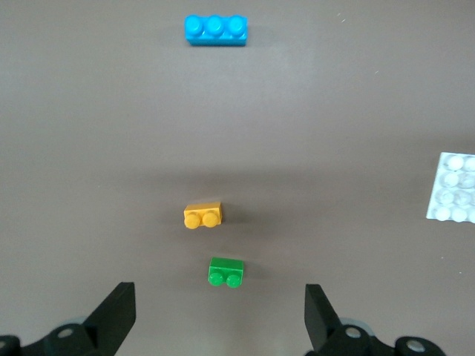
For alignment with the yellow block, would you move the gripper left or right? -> left
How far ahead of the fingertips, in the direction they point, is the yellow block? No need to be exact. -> approximately 0.33 m
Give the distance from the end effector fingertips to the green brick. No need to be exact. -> approximately 0.37 m
